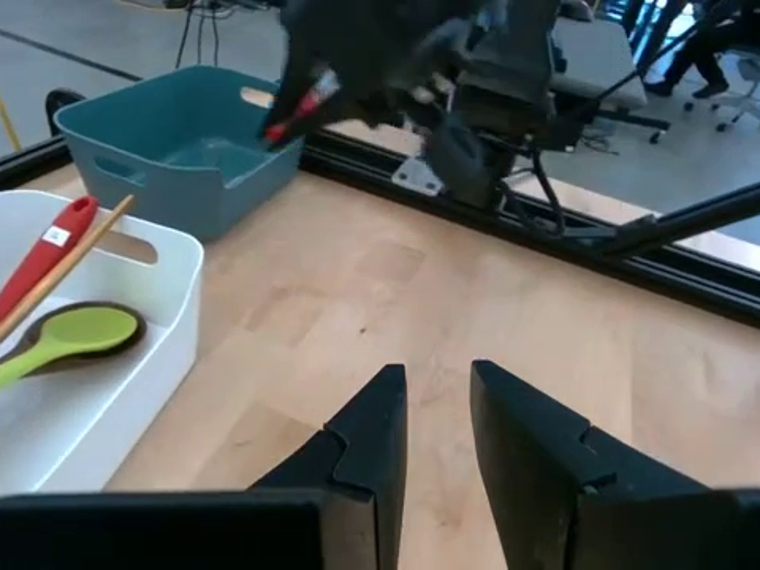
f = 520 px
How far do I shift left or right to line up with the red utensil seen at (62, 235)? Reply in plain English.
The side offset from the fingertips to the red utensil seen at (62, 235) works out to 191 mm left.
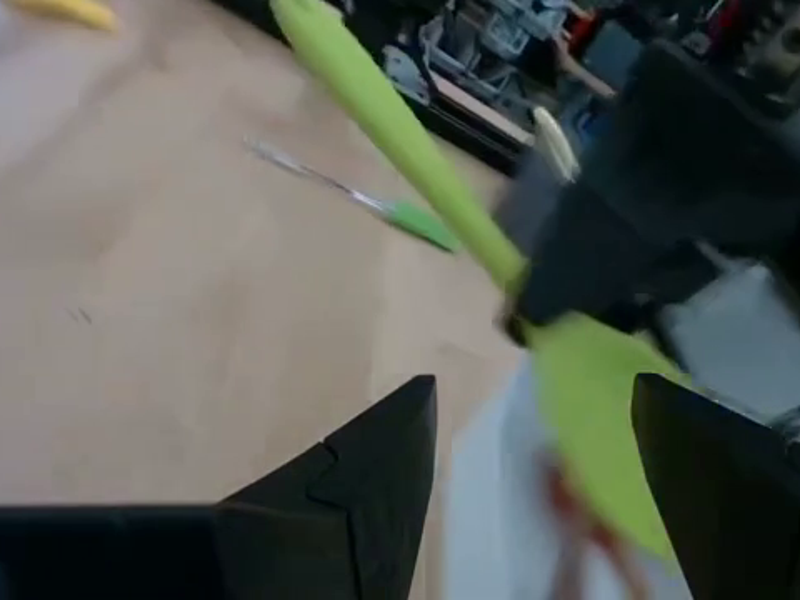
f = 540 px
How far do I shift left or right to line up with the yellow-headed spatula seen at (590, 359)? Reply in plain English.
The side offset from the fingertips to the yellow-headed spatula seen at (590, 359) works out to 18 mm right.
